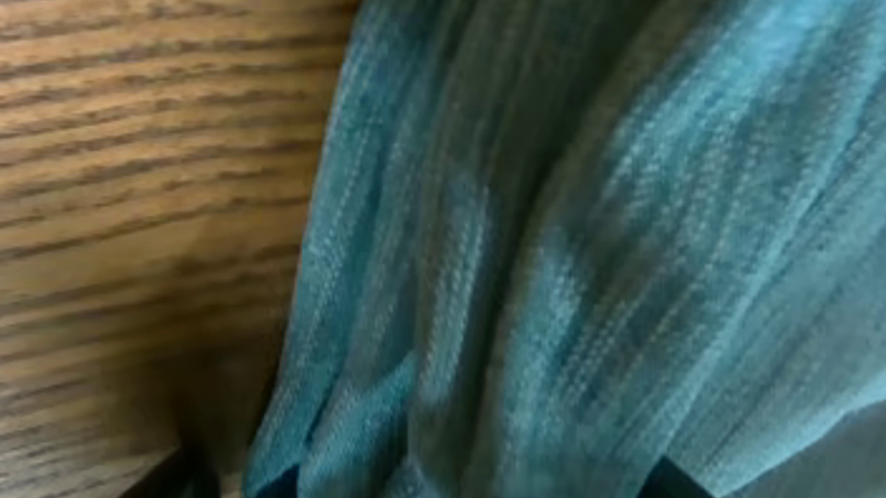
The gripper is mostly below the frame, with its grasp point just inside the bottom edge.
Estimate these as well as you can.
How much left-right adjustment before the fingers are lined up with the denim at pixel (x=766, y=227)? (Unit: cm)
right by 3.4 centimeters
